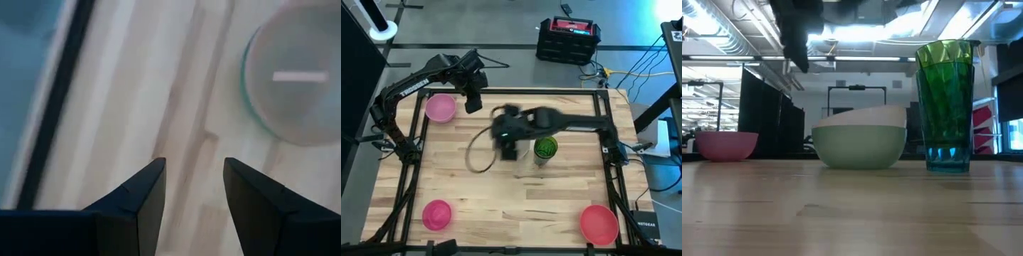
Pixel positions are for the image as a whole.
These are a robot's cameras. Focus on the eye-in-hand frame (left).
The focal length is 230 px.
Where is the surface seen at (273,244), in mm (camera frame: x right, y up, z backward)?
(28, -32, -62)

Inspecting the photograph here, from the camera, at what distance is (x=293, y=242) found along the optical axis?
5.3cm

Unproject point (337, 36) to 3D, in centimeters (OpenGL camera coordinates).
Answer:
(24.1, 13.2, -32.8)

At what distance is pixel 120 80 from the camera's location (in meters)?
0.341

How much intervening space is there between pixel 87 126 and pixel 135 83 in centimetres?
9.6

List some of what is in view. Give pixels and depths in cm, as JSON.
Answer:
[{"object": "mint-green bowl", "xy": [312, 75], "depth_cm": 32.9}]

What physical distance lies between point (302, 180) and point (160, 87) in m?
0.246

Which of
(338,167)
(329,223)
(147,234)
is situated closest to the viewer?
(329,223)

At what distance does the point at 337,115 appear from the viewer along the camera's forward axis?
326 millimetres

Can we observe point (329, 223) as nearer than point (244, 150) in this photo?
Yes

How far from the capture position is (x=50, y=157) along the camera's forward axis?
34.3cm

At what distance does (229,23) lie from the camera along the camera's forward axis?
335 millimetres

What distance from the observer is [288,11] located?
1.088ft

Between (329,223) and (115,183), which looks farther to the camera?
(115,183)

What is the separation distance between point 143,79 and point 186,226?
22.5 centimetres

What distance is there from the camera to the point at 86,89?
0.342 metres

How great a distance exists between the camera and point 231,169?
9.1cm

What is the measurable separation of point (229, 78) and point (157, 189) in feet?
0.940
